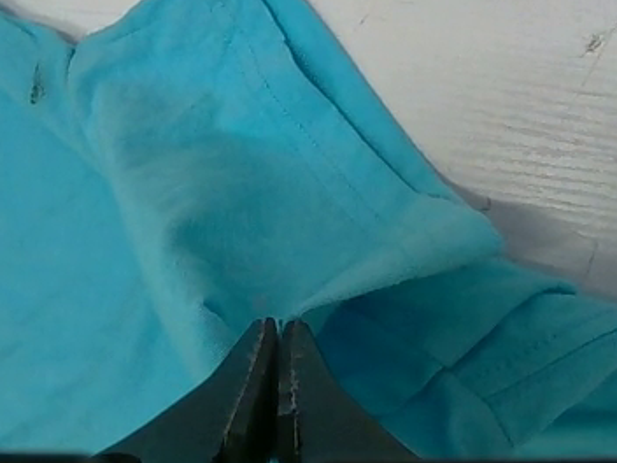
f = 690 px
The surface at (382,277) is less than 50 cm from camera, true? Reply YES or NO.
YES
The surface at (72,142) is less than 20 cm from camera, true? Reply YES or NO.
NO
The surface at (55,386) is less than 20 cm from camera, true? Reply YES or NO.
NO
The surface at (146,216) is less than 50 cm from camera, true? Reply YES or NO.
YES
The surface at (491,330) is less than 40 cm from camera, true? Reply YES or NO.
YES
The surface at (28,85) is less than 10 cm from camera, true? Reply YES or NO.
NO
